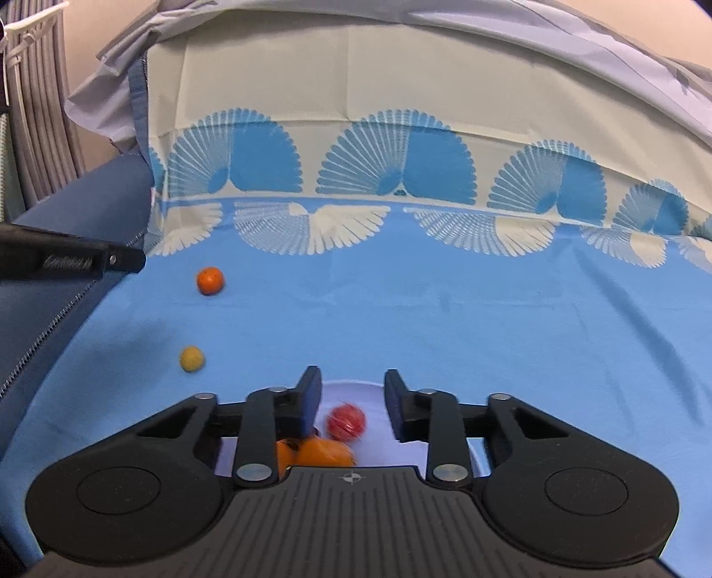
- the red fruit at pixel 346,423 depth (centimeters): 24.1
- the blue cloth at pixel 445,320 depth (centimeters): 36.0
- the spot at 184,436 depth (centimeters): 6.6
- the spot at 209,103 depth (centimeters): 49.0
